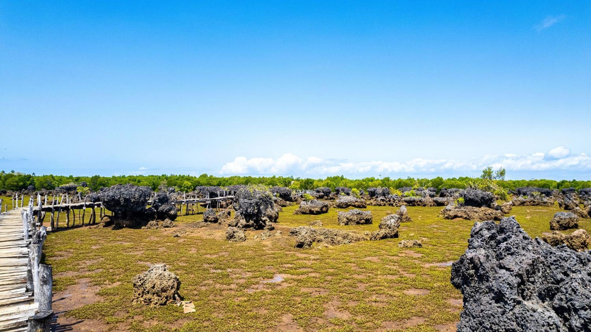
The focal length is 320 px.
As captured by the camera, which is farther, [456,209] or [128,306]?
[456,209]

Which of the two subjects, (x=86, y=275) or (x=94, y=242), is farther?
(x=94, y=242)

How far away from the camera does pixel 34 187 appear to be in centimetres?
6769

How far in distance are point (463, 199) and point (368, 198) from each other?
19.5m

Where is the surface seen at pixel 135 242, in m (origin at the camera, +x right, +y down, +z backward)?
(-11.78, 5.63, -23.44)

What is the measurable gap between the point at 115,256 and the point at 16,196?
27.9 m

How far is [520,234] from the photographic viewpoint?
26.3 feet

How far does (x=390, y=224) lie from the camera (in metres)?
25.4

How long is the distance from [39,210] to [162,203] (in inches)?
402

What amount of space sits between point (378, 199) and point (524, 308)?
49709mm

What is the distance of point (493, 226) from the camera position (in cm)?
931

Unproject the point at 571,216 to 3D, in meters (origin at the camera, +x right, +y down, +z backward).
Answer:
(23.87, 4.42, -27.64)

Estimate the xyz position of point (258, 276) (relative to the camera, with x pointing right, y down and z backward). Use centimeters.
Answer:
(-178, 529, -1522)

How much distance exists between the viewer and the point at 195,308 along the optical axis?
11484 mm

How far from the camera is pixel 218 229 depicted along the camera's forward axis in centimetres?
2880

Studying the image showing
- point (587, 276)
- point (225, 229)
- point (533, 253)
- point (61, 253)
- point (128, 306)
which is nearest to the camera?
point (587, 276)

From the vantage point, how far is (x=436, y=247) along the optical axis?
69.6 ft

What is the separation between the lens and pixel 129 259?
723 inches

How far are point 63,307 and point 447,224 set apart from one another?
31.4 metres

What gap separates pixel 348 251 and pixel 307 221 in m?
14.6

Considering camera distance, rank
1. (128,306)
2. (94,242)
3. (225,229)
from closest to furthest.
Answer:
(128,306)
(94,242)
(225,229)

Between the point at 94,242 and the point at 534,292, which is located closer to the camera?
the point at 534,292

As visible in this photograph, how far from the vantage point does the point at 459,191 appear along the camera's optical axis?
58.1 metres
